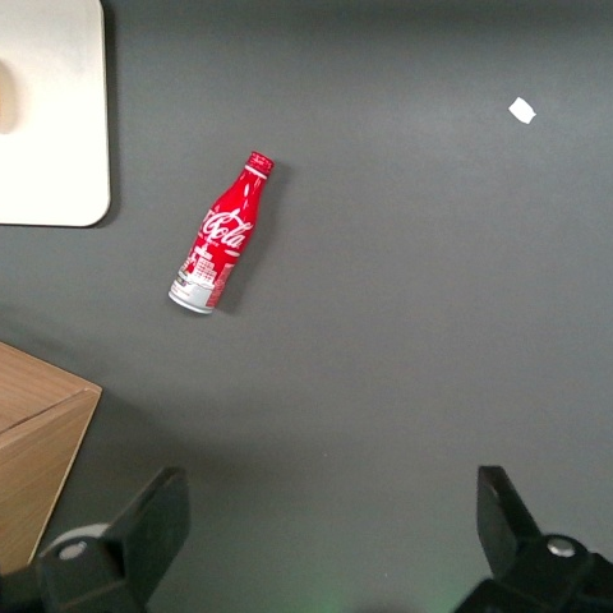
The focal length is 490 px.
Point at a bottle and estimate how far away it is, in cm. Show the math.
Position in the image: (222, 235)
Endpoints: (187, 307), (263, 155)
Span in the image = √((263 - 187)² + (307 - 155)²) = 170 px
Actual span ≈ 18.9 cm
Distance from the camera = focal length × actual span / span in the image = 490 × 18.9 / 170 = 54.5 cm
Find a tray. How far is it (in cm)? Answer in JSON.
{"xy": [40, 141], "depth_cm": 56.2}
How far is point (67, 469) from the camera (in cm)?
59.4
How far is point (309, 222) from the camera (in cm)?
58.1
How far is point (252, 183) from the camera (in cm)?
53.8
